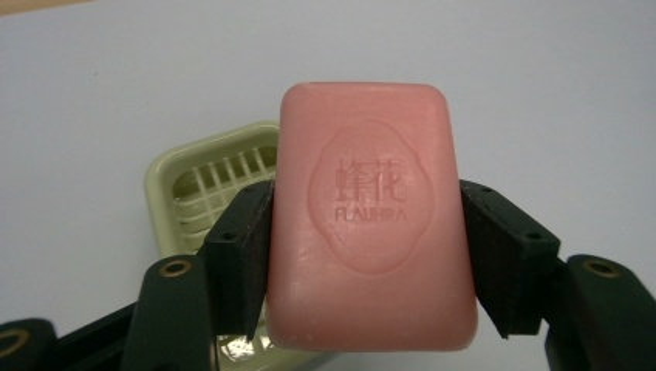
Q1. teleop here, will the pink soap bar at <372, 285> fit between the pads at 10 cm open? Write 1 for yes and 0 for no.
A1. 1

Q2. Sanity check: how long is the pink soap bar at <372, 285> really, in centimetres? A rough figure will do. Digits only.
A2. 7

